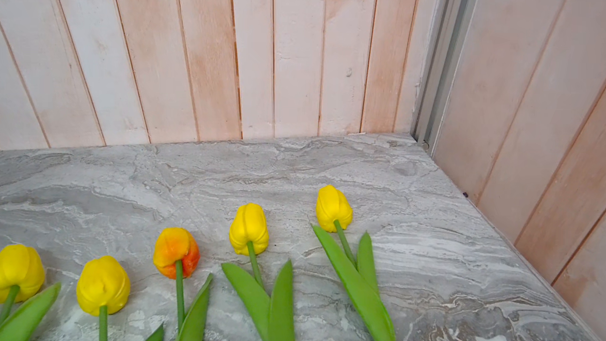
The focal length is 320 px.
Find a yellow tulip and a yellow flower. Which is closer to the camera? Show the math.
Yellow tulip: at (250, 225), depth ~ 26.9 cm
Yellow flower: at (14, 268), depth ~ 24.1 cm
Compare the depths: 24.1 < 26.9
Closer: yellow flower
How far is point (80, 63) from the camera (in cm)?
41.4
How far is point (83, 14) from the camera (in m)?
0.386
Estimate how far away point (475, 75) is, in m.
0.402
